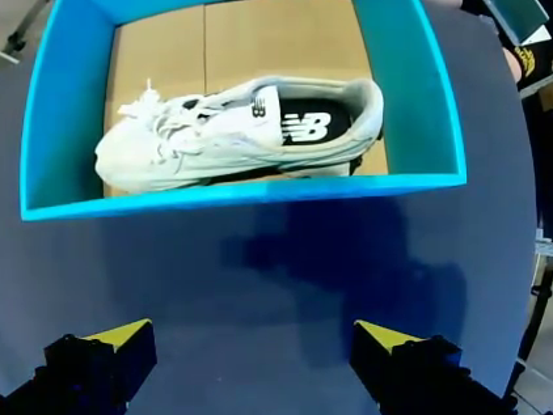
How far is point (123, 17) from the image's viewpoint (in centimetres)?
28.9

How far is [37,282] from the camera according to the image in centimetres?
30.3

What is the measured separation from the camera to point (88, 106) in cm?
26.8

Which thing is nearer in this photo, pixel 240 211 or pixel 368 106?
pixel 368 106

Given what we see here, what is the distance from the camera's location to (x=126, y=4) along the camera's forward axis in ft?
0.86

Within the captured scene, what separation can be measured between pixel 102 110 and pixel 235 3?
23.6 centimetres

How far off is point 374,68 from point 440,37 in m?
0.17

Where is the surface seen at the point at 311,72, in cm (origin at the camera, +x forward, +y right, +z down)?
(31.0, 4.5, -16.6)

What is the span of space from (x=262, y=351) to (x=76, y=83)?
1.316 feet

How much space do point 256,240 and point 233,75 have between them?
0.662ft

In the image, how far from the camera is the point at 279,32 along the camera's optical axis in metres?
0.31

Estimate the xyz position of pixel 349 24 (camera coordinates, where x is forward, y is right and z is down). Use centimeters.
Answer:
(31.0, 10.5, -25.3)

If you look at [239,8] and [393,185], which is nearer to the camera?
[393,185]

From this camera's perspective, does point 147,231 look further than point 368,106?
Yes

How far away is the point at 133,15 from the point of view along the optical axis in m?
0.29

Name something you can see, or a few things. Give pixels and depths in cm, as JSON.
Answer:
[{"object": "matte dark tabletop", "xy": [261, 283], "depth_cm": 30.9}]

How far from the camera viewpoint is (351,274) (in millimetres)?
311

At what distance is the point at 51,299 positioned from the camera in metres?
0.30
